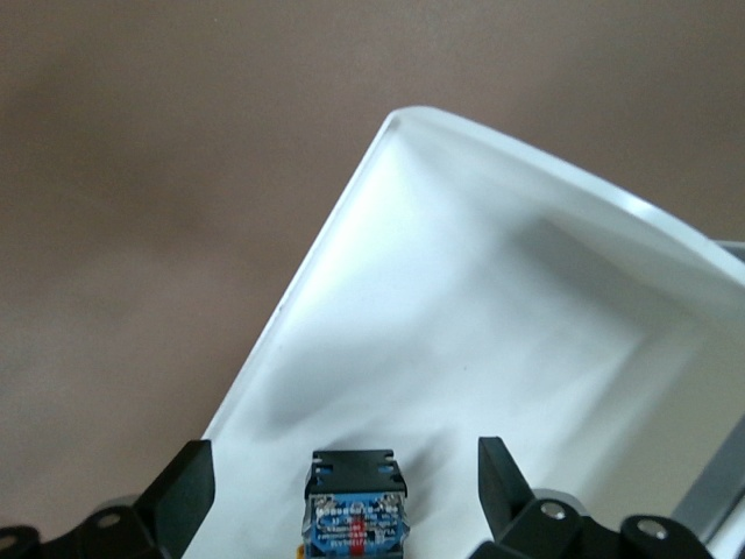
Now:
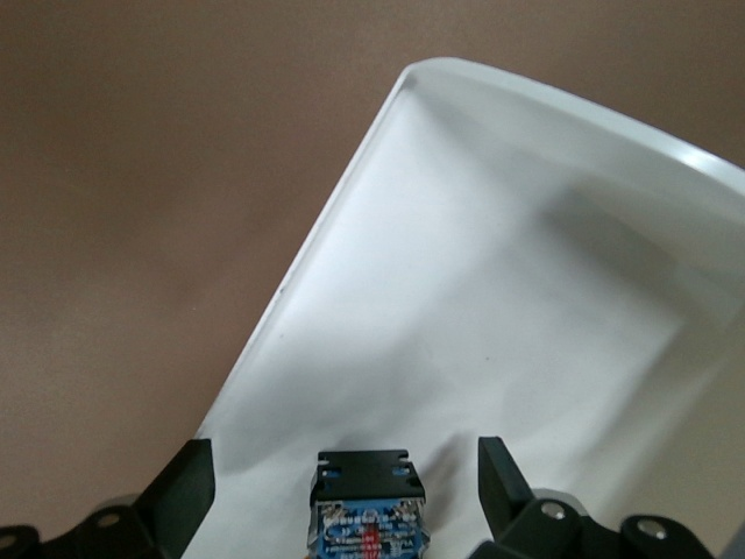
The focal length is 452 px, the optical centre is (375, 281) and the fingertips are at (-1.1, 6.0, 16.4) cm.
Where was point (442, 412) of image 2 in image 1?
[424, 417]
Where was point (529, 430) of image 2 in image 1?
[504, 430]
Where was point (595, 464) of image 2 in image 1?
[567, 459]
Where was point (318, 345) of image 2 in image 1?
[313, 355]
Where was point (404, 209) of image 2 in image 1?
[390, 234]
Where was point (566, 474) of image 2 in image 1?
[540, 469]
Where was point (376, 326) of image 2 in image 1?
[365, 339]
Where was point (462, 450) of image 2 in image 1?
[442, 450]
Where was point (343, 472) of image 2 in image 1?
[334, 469]
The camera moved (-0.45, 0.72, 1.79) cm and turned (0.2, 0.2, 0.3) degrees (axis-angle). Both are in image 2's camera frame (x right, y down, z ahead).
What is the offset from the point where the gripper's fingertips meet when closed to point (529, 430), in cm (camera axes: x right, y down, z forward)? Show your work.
In image 1: (504, 430)
Lens distortion: small
With the camera's turn undone = (504, 430) rotated by (-0.2, -0.2, -0.3) degrees = (503, 431)
Shift in x = 503 − 529 = -26 px
Pixels from centre = 503 − 375 = 128 px
Depth = (focal length × move right − pixels from centre × move ahead) / shift = (452 × (-0.45) − 128 × 1.79) / (-26) = (-203.4 − 229.12) / (-26) = -432.52 / (-26) = 16.6 cm
Right of the camera = (x − centre x) × depth / focal length = (529 − 375) × 16.6 / 452 = 5.7 cm
Down from the camera = (y − centre y) × depth / focal length = (430 − 281) × 16.6 / 452 = 5.5 cm
Offset = (right, down, depth) − fingertips = (5.7, 5.5, 16.6) − (-1.1, 6.0, 16.4) = (6.8, -0.5, 0.2) cm
Between the fingers? no
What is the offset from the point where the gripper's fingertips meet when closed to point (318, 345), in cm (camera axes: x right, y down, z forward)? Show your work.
In image 1: (313, 355)
Lens distortion: small
With the camera's turn undone = (313, 355) rotated by (-0.2, -0.2, -0.3) degrees = (312, 357)
Shift in y = 357 − 345 = 12 px
Pixels from centre = 357 − 281 = 76 px
Depth = (focal length × move down − pixels from centre × move ahead) / shift = (452 × 0.72 − 76 × 1.79) / 12 = (325.44 − 136.04) / 12 = 189.4 / 12 = 15.8 cm
Right of the camera = (x − centre x) × depth / focal length = (318 − 375) × 15.8 / 452 = -2.0 cm
Down from the camera = (y − centre y) × depth / focal length = (345 − 281) × 15.8 / 452 = 2.2 cm
Offset = (right, down, depth) − fingertips = (-2.0, 2.2, 15.8) − (-1.1, 6.0, 16.4) = (-0.9, -3.8, -0.6) cm
Between the fingers? no
